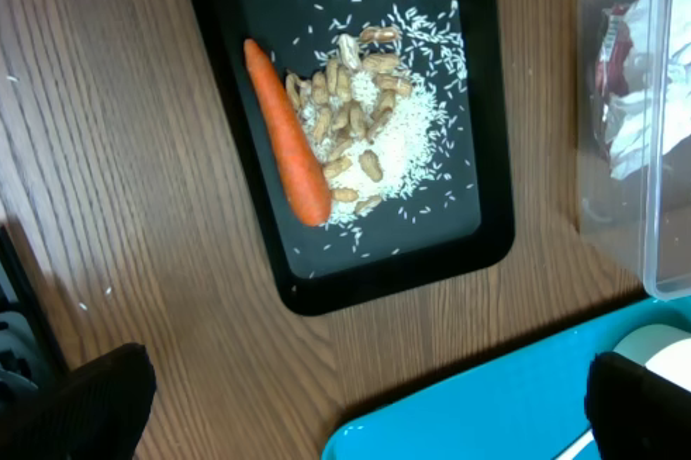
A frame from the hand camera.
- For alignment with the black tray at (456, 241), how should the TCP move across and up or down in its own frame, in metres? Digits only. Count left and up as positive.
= (-0.072, -0.126)
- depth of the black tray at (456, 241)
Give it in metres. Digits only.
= 0.393
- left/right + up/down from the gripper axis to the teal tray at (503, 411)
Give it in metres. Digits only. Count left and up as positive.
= (-0.135, -0.323)
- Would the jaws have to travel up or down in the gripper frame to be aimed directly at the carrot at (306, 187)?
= down
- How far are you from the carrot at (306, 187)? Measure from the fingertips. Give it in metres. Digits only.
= 0.239
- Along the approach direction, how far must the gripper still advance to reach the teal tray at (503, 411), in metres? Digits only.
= 0.260
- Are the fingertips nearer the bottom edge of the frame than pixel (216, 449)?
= no
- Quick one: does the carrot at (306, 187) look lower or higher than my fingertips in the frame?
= higher
